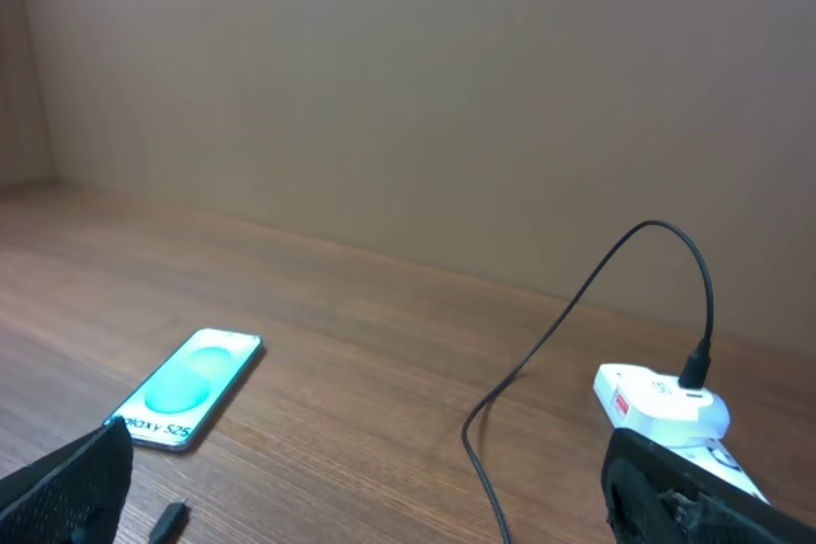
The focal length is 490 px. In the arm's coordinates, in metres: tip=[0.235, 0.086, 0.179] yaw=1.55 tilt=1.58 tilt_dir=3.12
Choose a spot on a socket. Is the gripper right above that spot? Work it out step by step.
Socket: at (664, 407)
Where the gripper would land: below the picture
Gap right in the picture: about 0.210 m
Gap up in the picture: about 0.193 m
Picture right, in the arm's axes = (cos(yaw), sin(yaw)) = (cos(1.55), sin(1.55)) = (0.021, 1.000)
Picture up, in the arm's axes = (-sin(yaw), cos(yaw)) = (-1.000, 0.021)
Move = gap right * picture right + gap up * picture up = 0.210 * (0.021, 1.000) + 0.193 * (-1.000, 0.021) = (-0.189, 0.214) m
Goal = tip + move = (0.235, 0.086) + (-0.189, 0.214) = (0.046, 0.300) m
Length of the move = sqrt((-0.189)^2 + 0.214^2) = 0.286 m
Lined up (within 0.02 m)? 0.286 >= 0.02, so no
